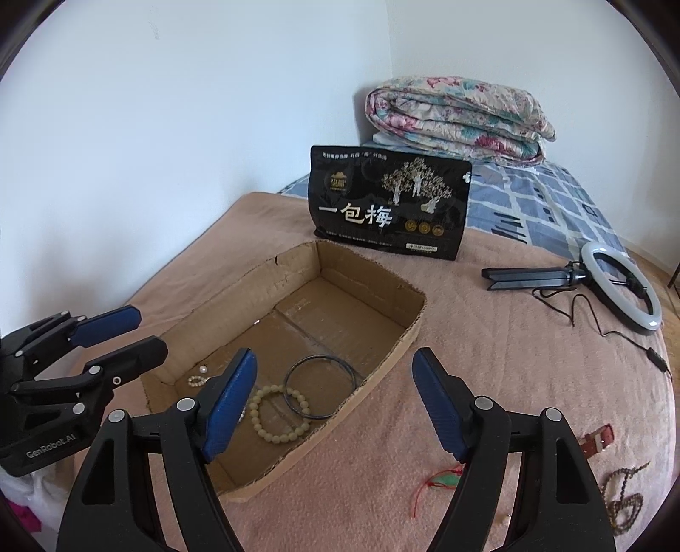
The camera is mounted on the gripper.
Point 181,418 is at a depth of 6.3 centimeters.
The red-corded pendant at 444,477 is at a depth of 16.0 centimeters.
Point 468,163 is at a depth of 28.4 centimeters.
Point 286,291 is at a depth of 32.6 centimeters.
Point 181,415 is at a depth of 6.4 centimeters.
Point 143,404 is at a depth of 22.3 centimeters.
